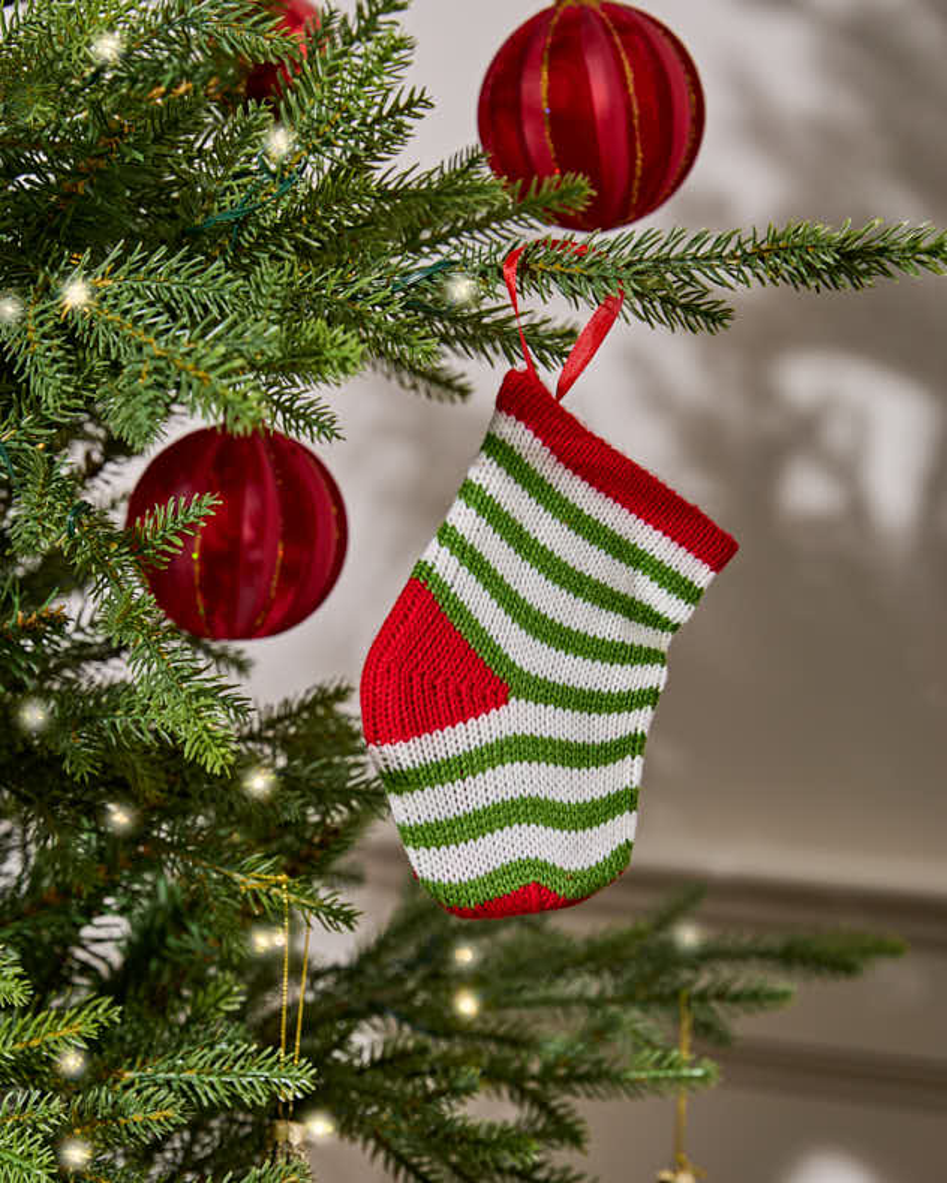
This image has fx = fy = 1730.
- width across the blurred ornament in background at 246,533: 0.082 meters
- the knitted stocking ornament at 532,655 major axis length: 0.216 meters
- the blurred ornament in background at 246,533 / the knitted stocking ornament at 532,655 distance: 0.123 meters
